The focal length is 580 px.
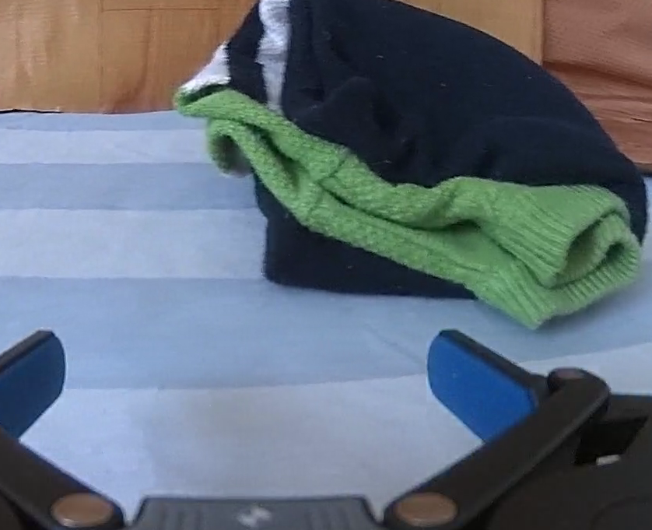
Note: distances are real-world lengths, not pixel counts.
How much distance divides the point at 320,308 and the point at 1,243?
14.6 cm

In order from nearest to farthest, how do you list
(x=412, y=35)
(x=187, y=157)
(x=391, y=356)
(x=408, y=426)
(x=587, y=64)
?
(x=408, y=426)
(x=391, y=356)
(x=412, y=35)
(x=187, y=157)
(x=587, y=64)

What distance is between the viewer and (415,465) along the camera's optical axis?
170mm

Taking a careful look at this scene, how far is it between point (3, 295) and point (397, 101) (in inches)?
7.07

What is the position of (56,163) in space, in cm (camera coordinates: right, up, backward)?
(-15.6, 5.8, -30.8)

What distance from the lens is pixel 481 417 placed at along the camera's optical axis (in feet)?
0.380

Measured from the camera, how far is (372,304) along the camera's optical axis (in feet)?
0.762

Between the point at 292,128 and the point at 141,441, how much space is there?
5.13 inches

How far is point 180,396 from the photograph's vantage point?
0.179 metres

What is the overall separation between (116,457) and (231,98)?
0.150m

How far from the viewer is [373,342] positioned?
0.214 metres

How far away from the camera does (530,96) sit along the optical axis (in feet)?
0.807

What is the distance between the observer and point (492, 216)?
0.711 feet

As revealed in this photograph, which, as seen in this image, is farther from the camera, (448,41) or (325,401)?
(448,41)

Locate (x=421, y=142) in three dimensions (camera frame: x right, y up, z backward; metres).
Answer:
(0.039, 0.048, -0.227)

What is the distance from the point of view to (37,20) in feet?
1.165

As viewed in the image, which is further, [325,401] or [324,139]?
[324,139]

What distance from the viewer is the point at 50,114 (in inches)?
14.95

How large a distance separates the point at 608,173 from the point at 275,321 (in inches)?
5.87

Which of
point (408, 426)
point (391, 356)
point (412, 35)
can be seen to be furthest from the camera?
point (412, 35)

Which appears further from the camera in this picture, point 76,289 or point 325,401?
point 76,289

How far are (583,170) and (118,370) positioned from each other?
7.59 inches

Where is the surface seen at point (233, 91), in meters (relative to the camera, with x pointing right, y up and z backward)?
(-0.039, 0.074, -0.239)
